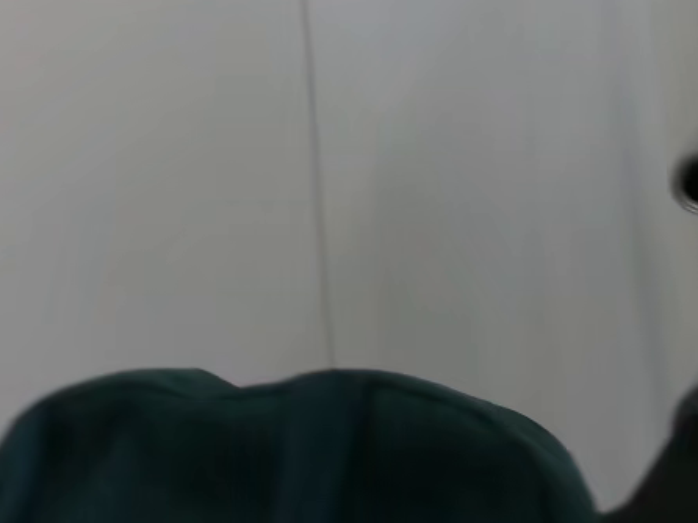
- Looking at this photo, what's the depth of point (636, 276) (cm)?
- In this image, the depth of point (636, 276) is roughly 110.9 cm.
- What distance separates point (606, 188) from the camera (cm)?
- Looking through the camera, point (606, 188) is about 107.4 cm away.
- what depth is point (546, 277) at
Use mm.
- The range from the camera to point (546, 277) is 953 mm.
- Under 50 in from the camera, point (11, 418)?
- Yes
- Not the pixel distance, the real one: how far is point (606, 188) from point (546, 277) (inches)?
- The segment joining point (606, 188) and point (546, 277) has a length of 7.0 in.
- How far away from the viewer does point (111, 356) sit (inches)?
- From the viewpoint of this photo, point (111, 356) is 21.7 in away.
